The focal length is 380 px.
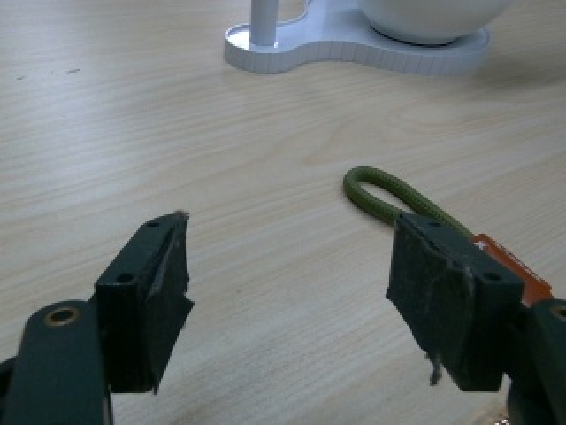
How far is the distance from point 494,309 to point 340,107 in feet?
0.686

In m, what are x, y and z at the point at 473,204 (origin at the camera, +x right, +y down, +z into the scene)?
(0.098, -0.004, 0.205)

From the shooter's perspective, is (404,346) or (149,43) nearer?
(404,346)

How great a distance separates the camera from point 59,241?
153mm

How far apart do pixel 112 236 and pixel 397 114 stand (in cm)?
19.6

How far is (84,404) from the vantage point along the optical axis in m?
0.047

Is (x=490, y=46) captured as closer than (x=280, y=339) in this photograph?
No

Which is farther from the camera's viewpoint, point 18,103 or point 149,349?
point 18,103

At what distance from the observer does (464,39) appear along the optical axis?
1.101 ft

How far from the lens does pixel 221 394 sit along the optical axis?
0.397 ft

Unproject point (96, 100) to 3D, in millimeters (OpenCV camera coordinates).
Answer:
(-116, -70, 230)

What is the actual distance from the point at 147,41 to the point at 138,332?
293mm

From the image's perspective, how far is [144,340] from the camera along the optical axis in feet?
0.221

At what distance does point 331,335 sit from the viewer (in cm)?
14.1

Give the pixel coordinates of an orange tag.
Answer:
(515, 268)

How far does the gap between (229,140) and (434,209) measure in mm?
114

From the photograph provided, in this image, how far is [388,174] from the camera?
203 millimetres

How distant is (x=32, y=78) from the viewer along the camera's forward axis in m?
0.240
